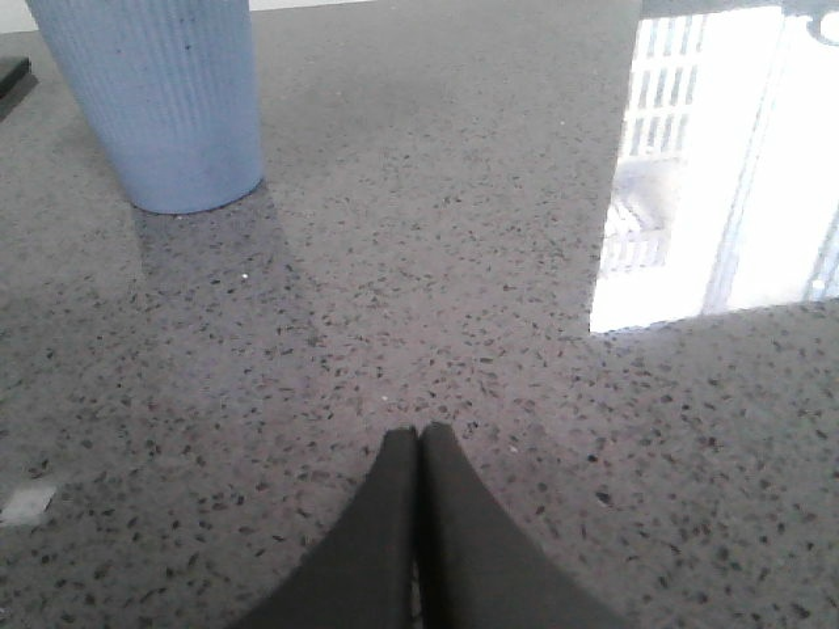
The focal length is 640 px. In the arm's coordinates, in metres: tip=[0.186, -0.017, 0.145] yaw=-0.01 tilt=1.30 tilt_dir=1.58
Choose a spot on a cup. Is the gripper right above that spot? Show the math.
Cup: pixel (151, 98)
Where the gripper would land: (441, 567)
Error right in the image ≈ -0.091 m
Error up in the image ≈ 0.150 m
Image right, in the arm's axes = (cos(yaw), sin(yaw)) = (cos(-0.01), sin(-0.01)) = (1.000, -0.010)
Image up, in the arm's axes = (-sin(yaw), cos(yaw)) = (0.010, 1.000)
Move = error right × image right + error up × image up = -0.091 × (1.000, -0.010) + 0.150 × (0.010, 1.000) = (-0.089, 0.151) m
Goal = tip + move = (0.186, -0.017) + (-0.089, 0.151) = (0.097, 0.134) m
Length of the move = √((-0.089)² + 0.151²) = 0.175 m
Lined up (within 0.02 m)? 0.175 ≥ 0.02, so no
